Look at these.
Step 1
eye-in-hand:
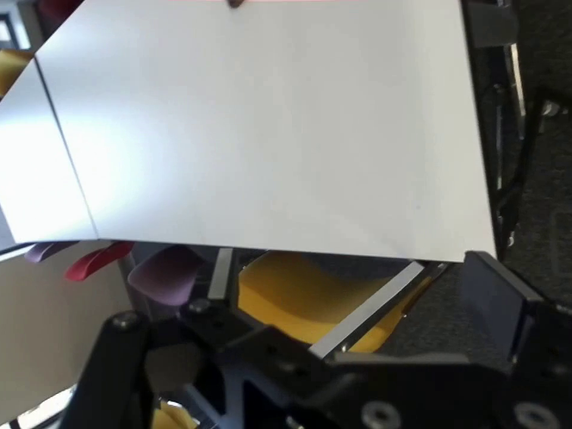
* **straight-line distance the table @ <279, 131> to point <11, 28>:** 3667 mm.
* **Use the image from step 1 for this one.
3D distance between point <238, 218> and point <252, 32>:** 418 mm.
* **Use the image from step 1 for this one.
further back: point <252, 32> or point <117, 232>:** Point <117, 232>.
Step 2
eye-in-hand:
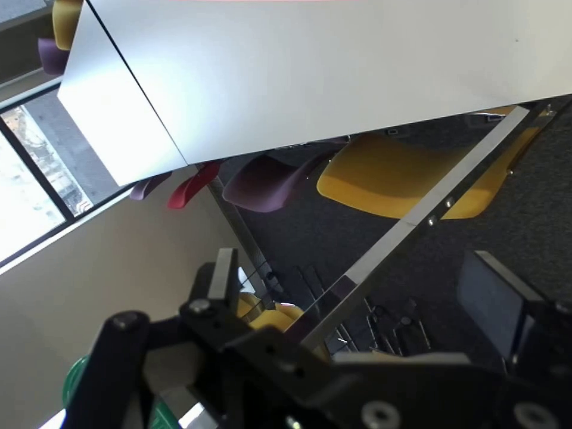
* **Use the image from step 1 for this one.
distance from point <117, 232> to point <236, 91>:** 897 mm.
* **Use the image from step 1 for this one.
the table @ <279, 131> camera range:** 812 mm.
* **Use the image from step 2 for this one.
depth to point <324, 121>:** 978 mm.
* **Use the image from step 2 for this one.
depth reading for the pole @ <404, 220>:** 496 mm.
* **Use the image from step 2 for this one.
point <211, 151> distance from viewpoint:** 1528 mm.
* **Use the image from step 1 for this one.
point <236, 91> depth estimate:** 855 mm.
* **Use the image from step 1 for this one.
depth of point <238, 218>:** 987 mm.
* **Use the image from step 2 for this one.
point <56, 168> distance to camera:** 3351 mm.
